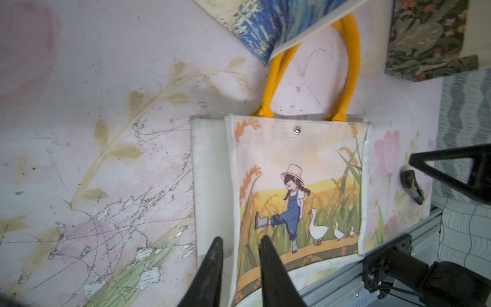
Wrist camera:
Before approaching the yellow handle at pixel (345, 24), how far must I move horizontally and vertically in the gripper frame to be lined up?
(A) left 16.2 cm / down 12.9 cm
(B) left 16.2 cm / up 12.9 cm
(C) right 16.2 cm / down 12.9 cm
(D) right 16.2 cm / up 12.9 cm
(D)
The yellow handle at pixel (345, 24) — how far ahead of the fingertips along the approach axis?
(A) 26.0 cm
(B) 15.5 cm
(A)
